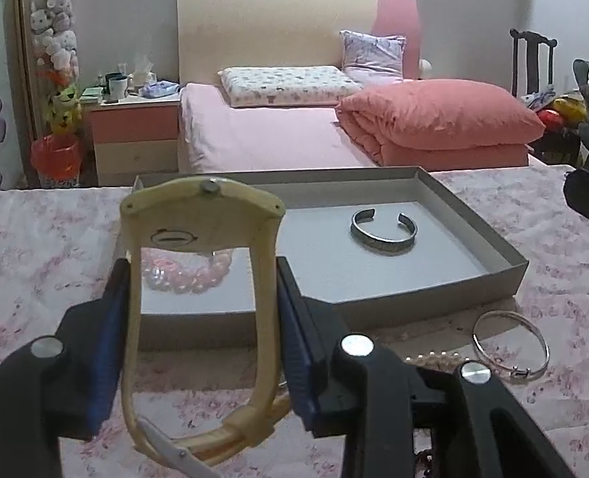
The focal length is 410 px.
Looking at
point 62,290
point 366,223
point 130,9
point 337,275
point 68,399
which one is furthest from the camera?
point 130,9

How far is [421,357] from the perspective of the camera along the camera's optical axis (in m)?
0.260

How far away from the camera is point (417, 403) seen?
0.075m

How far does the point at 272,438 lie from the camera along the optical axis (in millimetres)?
208

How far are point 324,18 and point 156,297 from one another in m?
2.164

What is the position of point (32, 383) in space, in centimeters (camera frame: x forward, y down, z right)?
(5.9, 2.8, -4.4)

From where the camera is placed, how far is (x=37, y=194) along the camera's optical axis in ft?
1.314

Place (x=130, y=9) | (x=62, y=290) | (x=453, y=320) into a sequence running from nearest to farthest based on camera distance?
1. (x=62, y=290)
2. (x=453, y=320)
3. (x=130, y=9)

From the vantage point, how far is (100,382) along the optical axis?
70 millimetres

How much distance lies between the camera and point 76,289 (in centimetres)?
28.5

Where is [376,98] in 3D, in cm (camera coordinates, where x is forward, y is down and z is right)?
(133.9, -46.9, 29.6)

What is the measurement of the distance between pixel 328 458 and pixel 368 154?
130.6cm

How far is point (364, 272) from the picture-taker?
1.132 ft

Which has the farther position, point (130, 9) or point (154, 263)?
point (130, 9)

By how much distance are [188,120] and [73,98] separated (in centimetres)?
66.3

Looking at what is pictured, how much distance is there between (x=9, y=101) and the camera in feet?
5.099

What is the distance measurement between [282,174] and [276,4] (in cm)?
190.6

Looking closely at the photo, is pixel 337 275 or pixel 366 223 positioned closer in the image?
pixel 337 275

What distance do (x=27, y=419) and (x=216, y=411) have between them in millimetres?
180

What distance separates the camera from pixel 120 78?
177.7 cm

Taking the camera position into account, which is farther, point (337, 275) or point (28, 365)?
point (337, 275)

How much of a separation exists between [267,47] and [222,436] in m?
2.209

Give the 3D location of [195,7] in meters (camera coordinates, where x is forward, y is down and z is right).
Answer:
(1.820, -1.186, -0.473)
